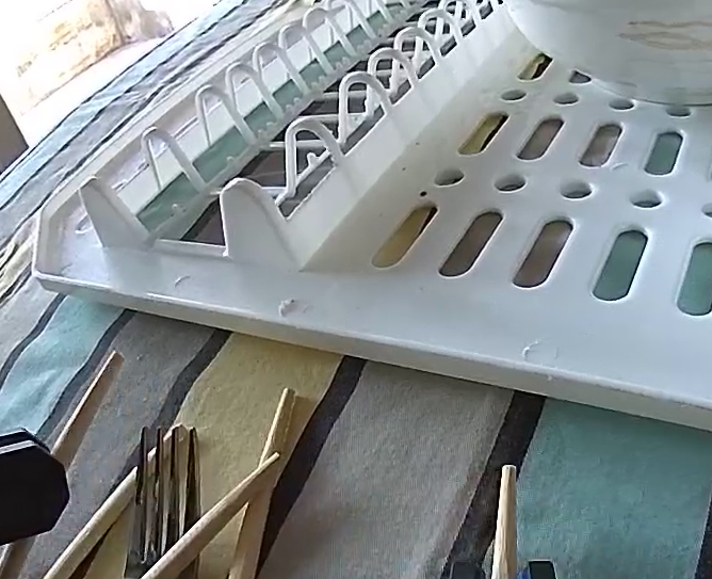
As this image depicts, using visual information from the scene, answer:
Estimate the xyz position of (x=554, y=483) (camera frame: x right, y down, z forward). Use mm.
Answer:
(43, 43, 135)

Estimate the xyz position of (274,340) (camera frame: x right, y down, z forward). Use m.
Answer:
(-0.025, 0.015, 0.200)

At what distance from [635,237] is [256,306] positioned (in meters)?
0.114

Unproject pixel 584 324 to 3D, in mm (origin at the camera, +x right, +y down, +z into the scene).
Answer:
(56, 8, 154)

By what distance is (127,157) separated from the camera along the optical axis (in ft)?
1.055

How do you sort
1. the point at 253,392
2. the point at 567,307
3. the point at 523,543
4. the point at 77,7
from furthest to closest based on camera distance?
the point at 77,7
the point at 253,392
the point at 567,307
the point at 523,543

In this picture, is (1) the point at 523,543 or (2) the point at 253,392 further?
(2) the point at 253,392

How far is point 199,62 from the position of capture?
0.442 metres

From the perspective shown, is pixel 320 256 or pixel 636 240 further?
pixel 320 256

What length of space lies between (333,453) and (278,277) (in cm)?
6.6

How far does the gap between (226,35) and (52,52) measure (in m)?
3.490

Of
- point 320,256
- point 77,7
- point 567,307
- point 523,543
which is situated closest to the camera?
point 523,543

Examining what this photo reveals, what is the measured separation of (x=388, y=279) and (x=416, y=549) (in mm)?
81

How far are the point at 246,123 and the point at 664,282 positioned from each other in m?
0.200

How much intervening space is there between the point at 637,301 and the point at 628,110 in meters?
0.111

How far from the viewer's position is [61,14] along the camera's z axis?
3239 millimetres

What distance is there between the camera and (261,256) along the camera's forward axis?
21.0cm

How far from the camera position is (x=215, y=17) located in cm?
53.2

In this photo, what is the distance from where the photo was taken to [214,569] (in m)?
0.148

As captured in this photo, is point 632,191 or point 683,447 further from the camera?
point 632,191

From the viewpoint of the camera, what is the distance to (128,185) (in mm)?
299

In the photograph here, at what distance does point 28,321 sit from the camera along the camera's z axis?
10.45 inches

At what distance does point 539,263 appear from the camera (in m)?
0.180
